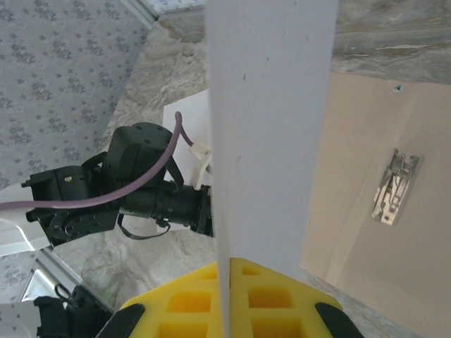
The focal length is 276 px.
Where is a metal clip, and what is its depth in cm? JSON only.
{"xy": [391, 186], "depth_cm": 36.5}
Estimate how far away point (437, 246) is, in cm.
32.2
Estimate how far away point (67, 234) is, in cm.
30.1
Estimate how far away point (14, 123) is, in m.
0.634
